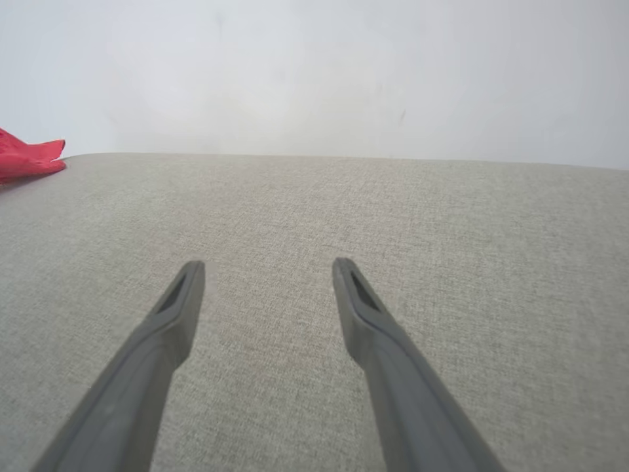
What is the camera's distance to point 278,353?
0.132m

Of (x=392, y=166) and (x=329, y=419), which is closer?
(x=329, y=419)

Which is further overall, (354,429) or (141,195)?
(141,195)

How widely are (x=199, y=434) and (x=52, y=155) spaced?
1.756 ft

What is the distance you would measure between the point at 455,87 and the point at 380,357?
42.8cm

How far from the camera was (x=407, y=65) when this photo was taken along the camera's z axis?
421 millimetres

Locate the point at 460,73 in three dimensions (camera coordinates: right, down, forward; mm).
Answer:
(171, -191, 408)

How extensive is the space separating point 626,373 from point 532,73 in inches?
14.74

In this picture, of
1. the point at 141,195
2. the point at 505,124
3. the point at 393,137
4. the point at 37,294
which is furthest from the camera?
the point at 393,137

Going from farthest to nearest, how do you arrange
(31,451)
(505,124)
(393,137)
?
1. (393,137)
2. (505,124)
3. (31,451)

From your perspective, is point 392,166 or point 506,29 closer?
point 392,166

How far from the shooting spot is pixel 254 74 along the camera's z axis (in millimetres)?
489

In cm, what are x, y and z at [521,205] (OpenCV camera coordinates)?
(13.1, -1.9, 21.7)

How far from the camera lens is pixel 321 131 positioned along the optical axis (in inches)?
19.72

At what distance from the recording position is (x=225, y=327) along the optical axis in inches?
5.72

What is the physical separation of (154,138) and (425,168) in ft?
1.786

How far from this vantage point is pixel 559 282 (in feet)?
0.510

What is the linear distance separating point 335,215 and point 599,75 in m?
0.356

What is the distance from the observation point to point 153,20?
49.8cm

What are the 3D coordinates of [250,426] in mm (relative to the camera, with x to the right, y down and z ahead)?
(-23, 69, 109)

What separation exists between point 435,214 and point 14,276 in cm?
28.2

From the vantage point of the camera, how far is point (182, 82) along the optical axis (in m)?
0.536

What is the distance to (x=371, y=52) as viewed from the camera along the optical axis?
42.7cm
